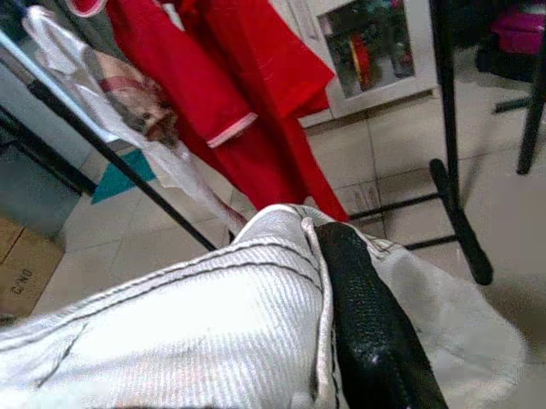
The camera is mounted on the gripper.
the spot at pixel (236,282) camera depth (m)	0.06
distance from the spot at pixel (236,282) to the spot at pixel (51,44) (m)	0.59
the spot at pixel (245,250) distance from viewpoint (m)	0.07
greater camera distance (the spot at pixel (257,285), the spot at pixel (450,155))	spot at pixel (450,155)
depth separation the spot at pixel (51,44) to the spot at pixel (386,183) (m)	0.54
